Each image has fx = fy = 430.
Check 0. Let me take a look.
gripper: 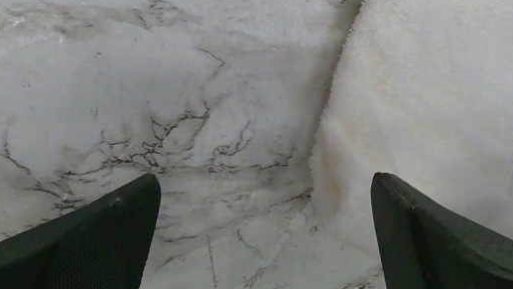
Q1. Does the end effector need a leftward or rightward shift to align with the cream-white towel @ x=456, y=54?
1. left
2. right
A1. 2. right

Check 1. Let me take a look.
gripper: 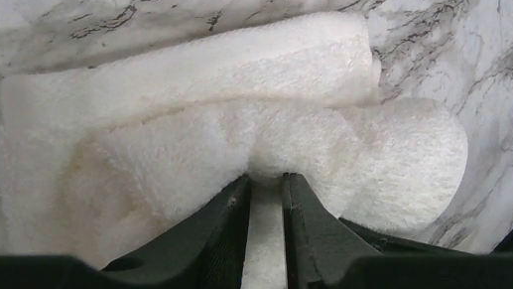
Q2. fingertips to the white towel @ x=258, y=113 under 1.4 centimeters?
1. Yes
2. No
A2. 2. No

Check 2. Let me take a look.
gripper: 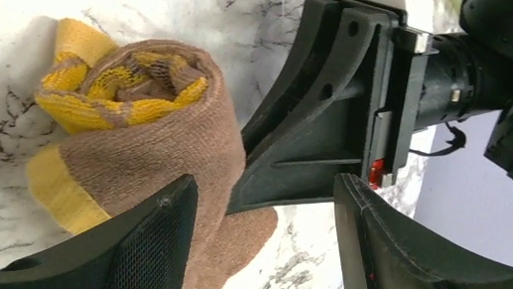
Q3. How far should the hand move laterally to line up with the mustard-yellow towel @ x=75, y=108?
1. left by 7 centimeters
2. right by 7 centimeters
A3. 1. left by 7 centimeters

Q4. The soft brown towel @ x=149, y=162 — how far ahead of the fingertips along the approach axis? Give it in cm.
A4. 1 centimeter

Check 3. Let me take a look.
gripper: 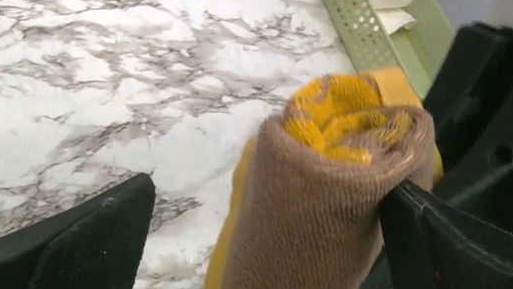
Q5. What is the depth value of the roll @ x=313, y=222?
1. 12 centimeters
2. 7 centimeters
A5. 1. 12 centimeters

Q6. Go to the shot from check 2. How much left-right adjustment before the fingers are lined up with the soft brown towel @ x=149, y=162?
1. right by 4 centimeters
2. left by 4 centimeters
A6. 2. left by 4 centimeters

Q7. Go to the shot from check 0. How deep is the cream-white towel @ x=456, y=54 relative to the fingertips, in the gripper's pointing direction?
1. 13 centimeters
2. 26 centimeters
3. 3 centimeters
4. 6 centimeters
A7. 1. 13 centimeters

